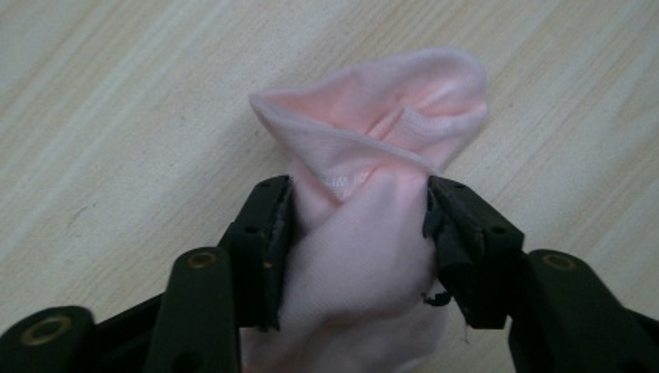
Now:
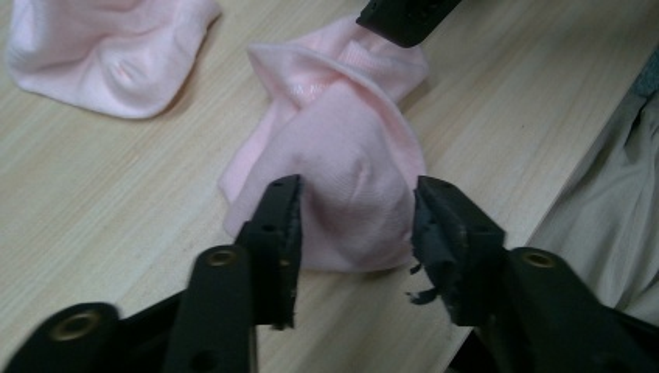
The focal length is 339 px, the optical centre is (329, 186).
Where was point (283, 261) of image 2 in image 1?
on the gripper
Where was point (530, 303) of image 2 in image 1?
on the gripper
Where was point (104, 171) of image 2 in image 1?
[247, 145]
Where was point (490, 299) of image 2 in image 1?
on the gripper
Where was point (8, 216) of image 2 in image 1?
[127, 193]
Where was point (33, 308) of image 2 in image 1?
hidden
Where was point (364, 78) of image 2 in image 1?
moved
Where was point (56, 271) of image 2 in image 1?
hidden
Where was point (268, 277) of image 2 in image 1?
on the gripper
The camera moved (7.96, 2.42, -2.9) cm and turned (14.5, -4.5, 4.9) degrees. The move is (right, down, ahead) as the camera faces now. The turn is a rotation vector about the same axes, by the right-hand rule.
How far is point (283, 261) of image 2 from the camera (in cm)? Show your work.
In image 1: it moves with the camera, so can't triangulate
Depth by eye ≈ 6.9 cm
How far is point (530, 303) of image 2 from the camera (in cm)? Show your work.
In image 1: it moves with the camera, so can't triangulate
Depth by eye ≈ 5.5 cm
